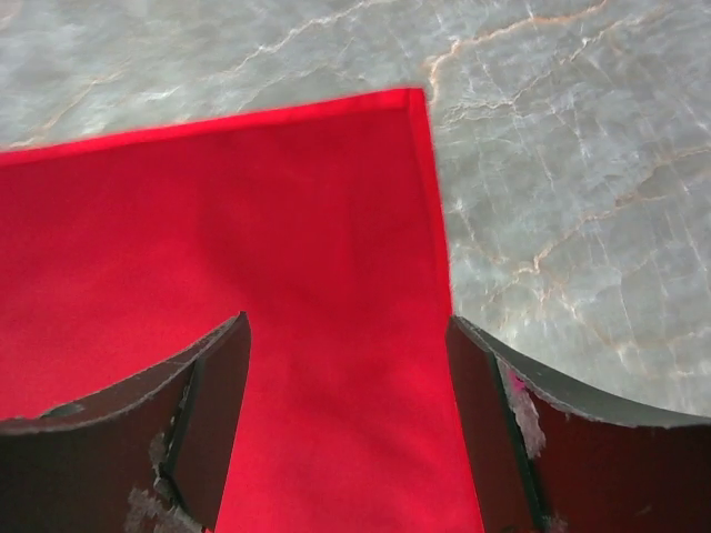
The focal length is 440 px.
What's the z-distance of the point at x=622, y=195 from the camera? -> 9.2 in
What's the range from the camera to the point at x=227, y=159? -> 9.5 in
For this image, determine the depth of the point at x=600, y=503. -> 2.4 in
